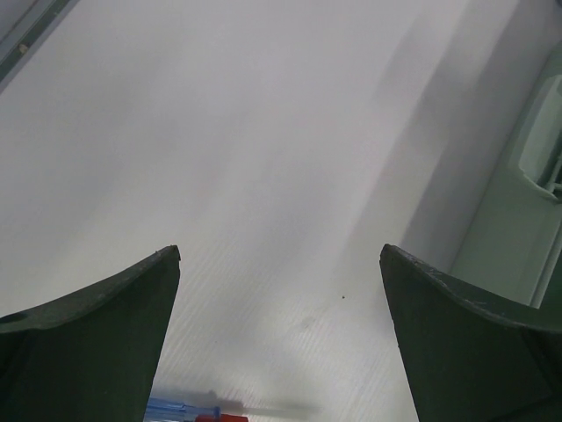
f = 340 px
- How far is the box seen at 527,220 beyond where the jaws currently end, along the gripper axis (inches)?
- approx. 3.6 in
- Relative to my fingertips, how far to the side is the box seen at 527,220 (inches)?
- 8.0 in right
